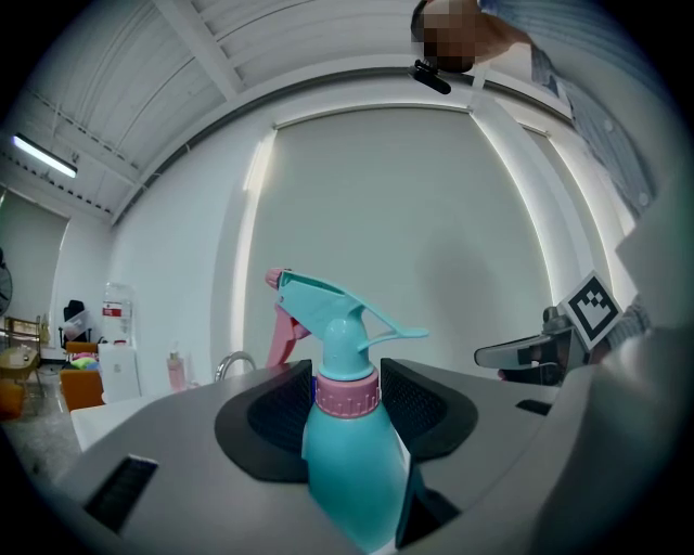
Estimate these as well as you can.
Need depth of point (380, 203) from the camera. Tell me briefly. That's 699 millimeters.
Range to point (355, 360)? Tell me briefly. Point (355, 360) sits about 76 millimeters away.
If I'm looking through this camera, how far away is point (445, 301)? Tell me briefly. Its depth is about 572 millimeters.
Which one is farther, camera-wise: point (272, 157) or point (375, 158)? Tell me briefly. It's point (272, 157).
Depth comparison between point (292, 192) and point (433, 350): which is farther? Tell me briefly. It's point (292, 192).
